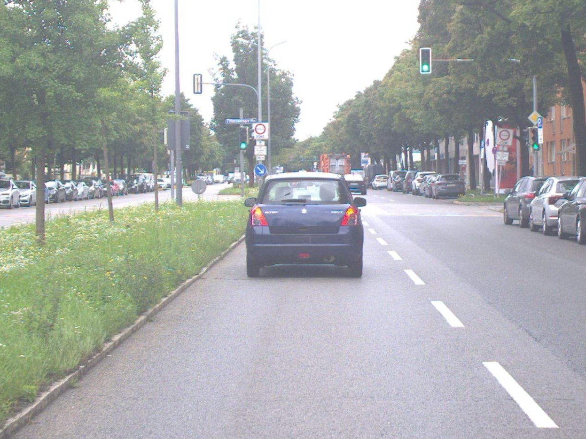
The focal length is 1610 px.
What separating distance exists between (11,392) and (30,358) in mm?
1263

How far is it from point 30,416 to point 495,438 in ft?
8.97

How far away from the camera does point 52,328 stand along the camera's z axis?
1148cm

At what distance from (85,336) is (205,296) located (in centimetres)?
759

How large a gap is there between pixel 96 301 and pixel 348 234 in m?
8.68

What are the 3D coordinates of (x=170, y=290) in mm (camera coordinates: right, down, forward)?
(-1207, 693, 15883)

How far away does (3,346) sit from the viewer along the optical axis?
1017 centimetres

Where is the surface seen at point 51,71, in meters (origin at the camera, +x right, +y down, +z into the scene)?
(-3.37, -2.06, 22.57)

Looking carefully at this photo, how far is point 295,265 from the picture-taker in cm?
2271

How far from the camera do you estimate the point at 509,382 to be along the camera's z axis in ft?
38.5

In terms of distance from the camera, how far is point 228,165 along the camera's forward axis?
256 feet

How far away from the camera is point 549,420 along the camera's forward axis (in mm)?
10058

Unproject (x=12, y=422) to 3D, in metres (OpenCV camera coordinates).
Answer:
(-1.54, 1.10, 8.89)

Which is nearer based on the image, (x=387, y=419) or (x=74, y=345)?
(x=387, y=419)

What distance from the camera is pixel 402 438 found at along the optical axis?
9381 millimetres

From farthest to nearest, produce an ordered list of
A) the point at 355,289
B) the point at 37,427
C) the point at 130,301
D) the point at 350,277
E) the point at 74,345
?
the point at 350,277
the point at 355,289
the point at 130,301
the point at 74,345
the point at 37,427

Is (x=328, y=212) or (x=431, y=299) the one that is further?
(x=328, y=212)

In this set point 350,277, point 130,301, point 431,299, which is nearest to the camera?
point 130,301

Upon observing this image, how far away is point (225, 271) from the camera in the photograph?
24.7m

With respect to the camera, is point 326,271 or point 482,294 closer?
point 482,294

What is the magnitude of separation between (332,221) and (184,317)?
218 inches

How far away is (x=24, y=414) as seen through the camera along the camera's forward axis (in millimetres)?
9413

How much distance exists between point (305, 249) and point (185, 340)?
7.37 meters
